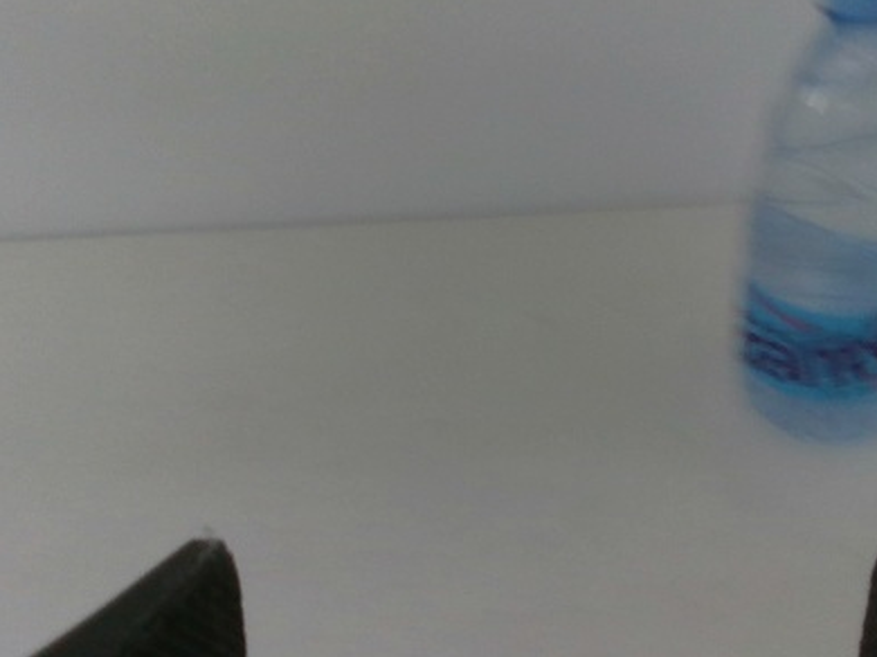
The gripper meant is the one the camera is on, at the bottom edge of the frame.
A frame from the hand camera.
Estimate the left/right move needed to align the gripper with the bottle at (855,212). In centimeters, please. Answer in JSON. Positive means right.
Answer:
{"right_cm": 10.2}
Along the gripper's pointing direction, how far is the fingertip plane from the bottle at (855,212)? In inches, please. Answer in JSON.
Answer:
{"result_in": 8.1}
